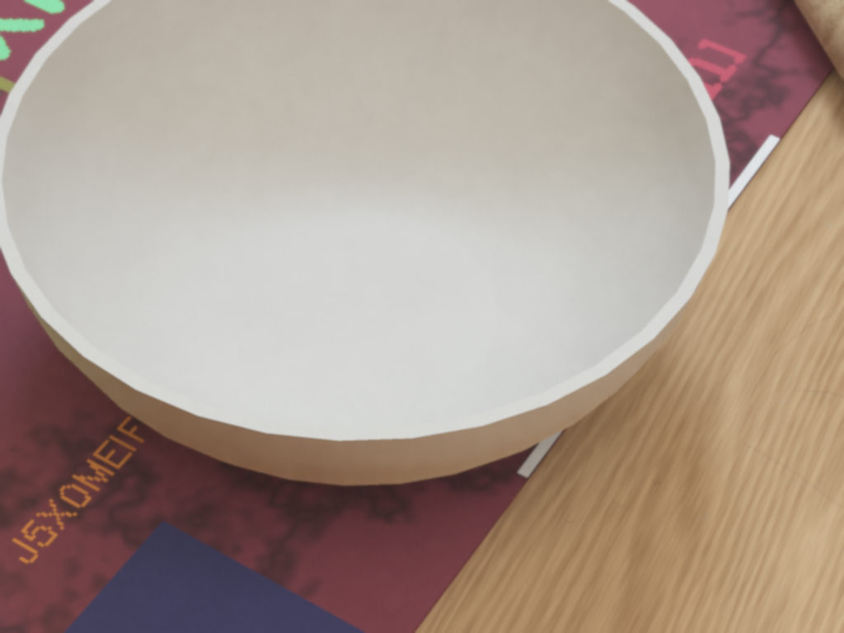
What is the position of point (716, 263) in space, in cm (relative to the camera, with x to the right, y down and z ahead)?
(7.3, -1.3, 49.4)

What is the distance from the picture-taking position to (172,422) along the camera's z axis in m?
0.40

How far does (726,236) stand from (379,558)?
5.18 inches

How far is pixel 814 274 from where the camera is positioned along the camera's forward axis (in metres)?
0.49

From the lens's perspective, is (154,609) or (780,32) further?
(780,32)

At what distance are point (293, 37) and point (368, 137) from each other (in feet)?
0.10

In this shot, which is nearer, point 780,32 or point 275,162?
point 275,162

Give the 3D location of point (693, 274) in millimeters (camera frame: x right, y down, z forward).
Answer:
(56, -9, 412)

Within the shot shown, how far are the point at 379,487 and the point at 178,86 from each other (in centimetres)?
11.6

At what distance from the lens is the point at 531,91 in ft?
1.61

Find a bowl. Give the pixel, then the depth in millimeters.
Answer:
(360, 220), 494 millimeters

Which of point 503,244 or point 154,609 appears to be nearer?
point 154,609

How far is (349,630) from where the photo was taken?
41.9cm

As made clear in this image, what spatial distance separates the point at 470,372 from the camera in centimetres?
46.2

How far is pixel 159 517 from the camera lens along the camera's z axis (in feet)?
1.44

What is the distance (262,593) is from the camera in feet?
1.40

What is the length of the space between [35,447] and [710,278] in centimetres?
16.8

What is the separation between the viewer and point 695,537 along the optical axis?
43.9cm
